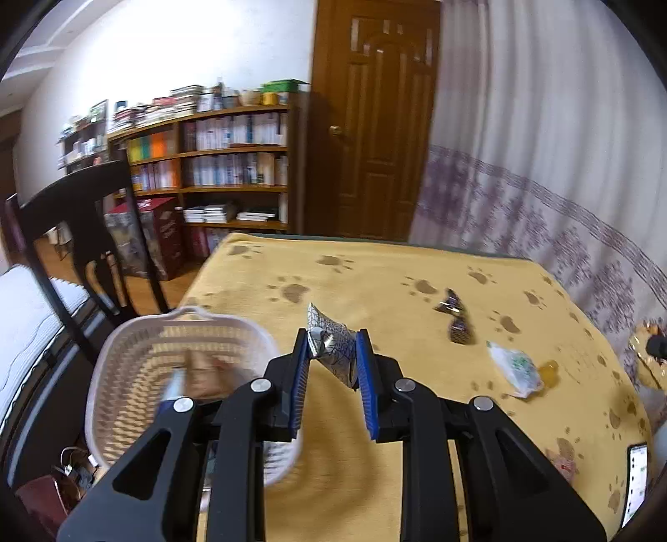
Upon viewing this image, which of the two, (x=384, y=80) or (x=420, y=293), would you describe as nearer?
(x=420, y=293)

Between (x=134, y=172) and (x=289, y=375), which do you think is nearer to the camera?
(x=289, y=375)

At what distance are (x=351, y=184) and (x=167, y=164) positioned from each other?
1.353 meters

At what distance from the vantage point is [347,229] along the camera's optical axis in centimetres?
184.4

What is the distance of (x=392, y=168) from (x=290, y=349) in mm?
1590

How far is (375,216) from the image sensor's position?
5.821 ft

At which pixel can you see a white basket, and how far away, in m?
(125, 367), 0.170 m

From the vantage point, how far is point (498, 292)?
42.2cm

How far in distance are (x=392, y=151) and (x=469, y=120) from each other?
0.602 meters

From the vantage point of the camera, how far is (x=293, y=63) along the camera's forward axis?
1236 mm

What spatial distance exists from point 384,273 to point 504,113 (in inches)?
37.95

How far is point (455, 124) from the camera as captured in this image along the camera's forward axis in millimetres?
1081

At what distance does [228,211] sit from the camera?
164.3 cm

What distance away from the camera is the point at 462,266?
0.491 meters

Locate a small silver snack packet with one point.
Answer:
(332, 348)

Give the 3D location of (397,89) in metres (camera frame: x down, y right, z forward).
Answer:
(-1.182, 0.425, 1.298)

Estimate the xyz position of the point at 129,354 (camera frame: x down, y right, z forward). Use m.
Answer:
(0.078, -0.193, 0.180)

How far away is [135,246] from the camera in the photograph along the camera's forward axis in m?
1.392

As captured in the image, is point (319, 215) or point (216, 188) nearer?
point (216, 188)
